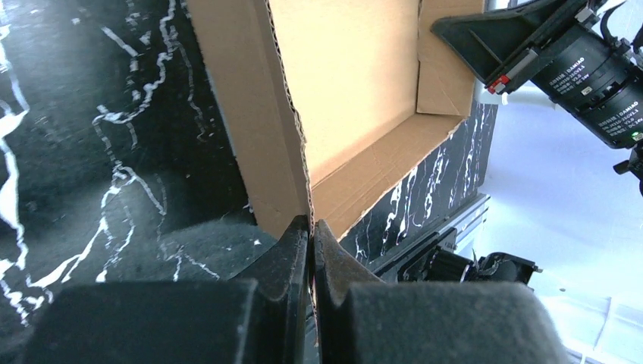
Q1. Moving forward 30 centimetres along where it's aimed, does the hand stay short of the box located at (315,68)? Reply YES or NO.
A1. NO

